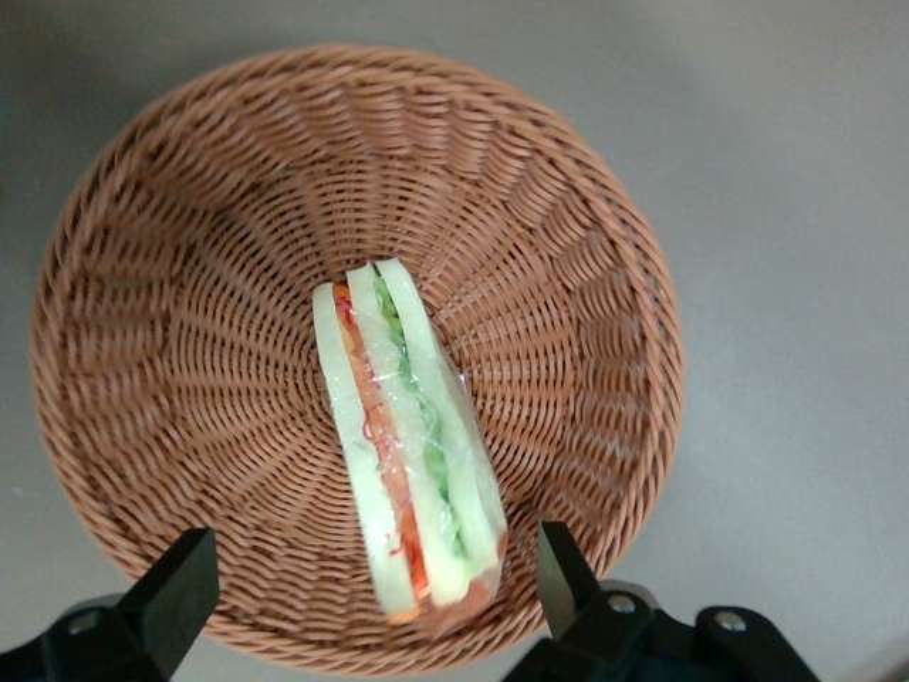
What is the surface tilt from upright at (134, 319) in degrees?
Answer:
29
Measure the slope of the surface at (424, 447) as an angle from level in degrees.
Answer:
37
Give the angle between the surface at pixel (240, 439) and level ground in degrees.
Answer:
3
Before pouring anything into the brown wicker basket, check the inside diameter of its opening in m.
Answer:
0.270
